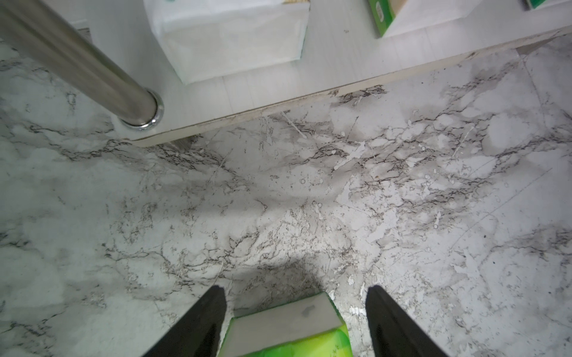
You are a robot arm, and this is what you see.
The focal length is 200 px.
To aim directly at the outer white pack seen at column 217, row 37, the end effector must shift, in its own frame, up.
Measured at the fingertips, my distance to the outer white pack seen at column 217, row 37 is 135 millimeters.
